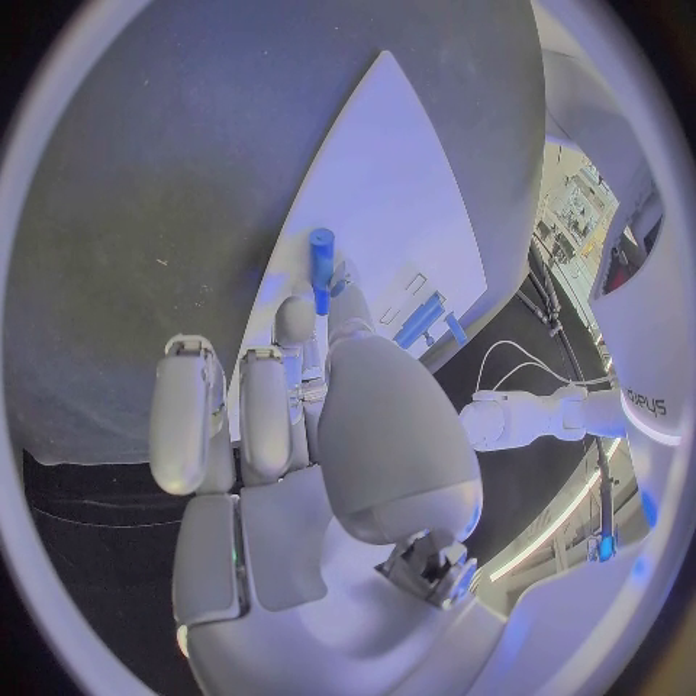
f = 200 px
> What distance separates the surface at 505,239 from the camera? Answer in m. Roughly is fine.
The camera is 0.22 m from the surface at 505,239.
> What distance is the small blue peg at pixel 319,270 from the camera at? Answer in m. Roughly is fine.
I'd estimate 0.11 m.
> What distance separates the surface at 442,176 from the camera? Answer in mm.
Around 106 mm.
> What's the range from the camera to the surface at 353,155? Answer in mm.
79 mm or so.
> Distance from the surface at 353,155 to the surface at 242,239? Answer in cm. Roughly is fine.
I get 7 cm.
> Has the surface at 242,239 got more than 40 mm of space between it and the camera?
Yep
